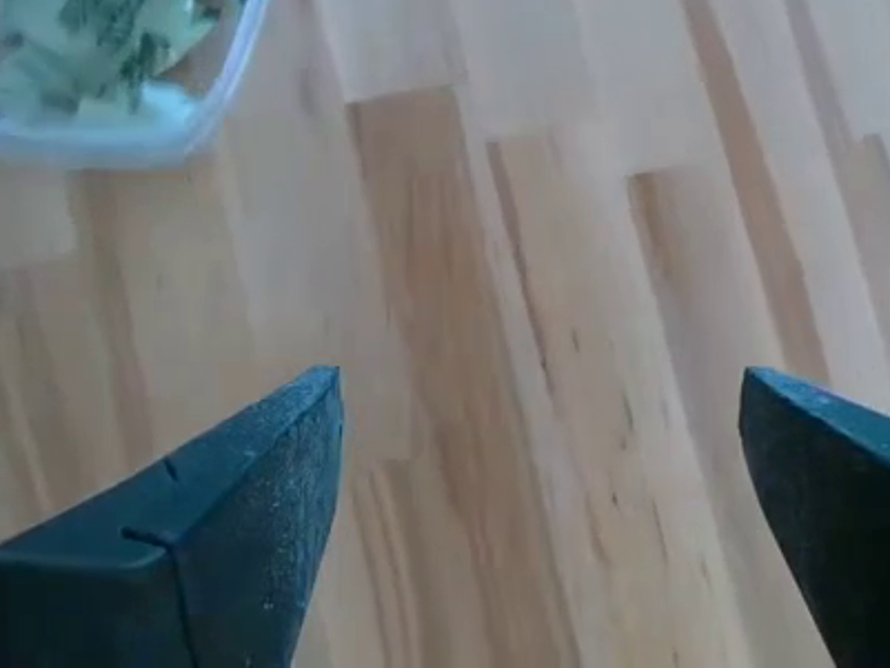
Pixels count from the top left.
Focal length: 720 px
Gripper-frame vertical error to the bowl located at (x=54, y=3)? up by 0.056 metres
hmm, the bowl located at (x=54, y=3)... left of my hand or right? left
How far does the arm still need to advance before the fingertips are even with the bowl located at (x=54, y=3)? 0.122 metres
